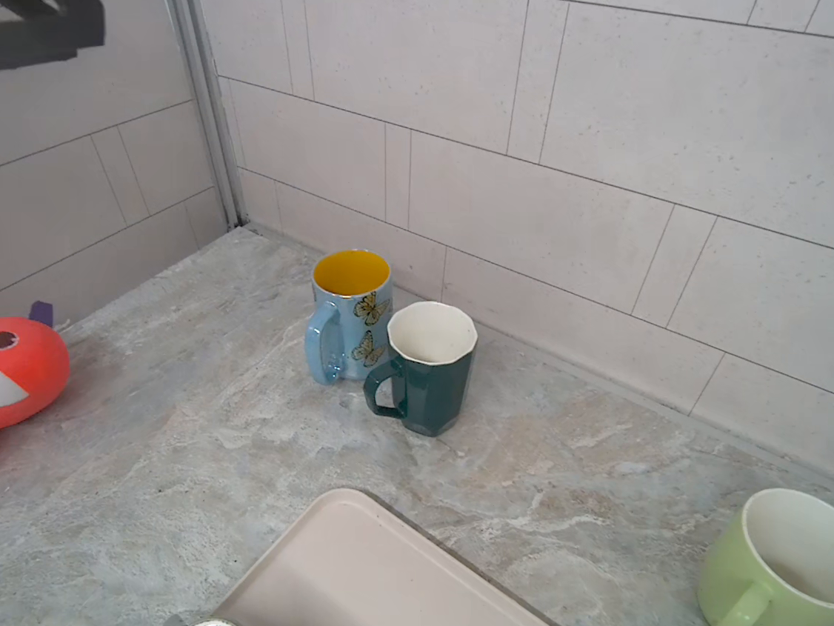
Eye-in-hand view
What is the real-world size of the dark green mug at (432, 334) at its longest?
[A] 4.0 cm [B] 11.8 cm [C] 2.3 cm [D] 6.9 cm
B
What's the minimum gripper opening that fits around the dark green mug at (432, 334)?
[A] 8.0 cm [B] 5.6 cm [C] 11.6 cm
A
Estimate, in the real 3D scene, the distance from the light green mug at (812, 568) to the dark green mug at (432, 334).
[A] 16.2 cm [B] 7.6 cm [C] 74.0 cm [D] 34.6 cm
D
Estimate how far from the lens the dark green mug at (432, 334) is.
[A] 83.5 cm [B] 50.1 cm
B
